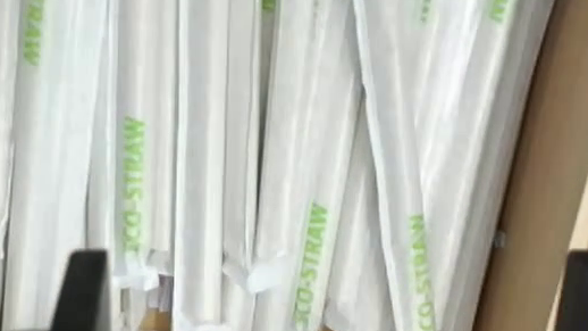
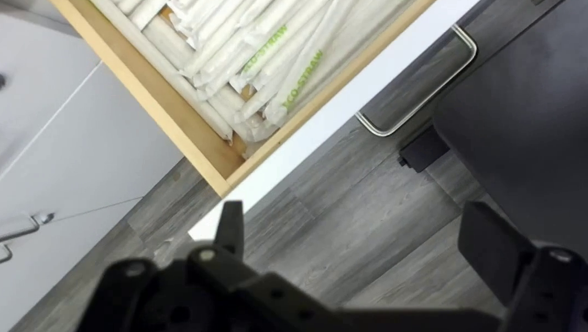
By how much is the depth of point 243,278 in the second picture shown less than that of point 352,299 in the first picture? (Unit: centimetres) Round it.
26 centimetres
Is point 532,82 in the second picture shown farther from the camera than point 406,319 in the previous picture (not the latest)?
no
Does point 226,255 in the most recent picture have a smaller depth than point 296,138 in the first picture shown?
yes
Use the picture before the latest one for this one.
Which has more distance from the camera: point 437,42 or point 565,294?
point 437,42
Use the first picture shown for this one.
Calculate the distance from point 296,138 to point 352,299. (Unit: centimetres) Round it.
8 centimetres
